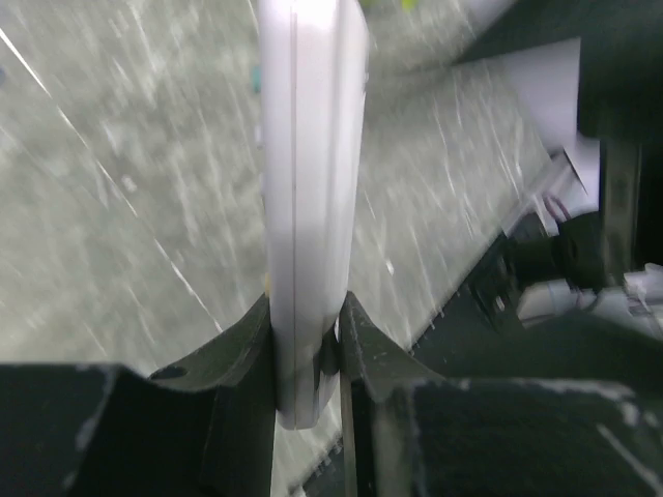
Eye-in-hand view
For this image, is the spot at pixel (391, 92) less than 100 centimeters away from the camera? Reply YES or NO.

YES

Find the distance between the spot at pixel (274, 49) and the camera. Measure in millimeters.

roughly 70 millimeters

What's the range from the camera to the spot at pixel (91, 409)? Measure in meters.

roughly 0.036 meters

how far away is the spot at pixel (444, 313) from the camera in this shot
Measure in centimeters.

roughly 43.6 centimeters

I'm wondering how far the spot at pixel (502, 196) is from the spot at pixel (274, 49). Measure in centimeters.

roughly 54.6 centimeters

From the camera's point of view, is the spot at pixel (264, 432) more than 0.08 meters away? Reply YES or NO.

YES

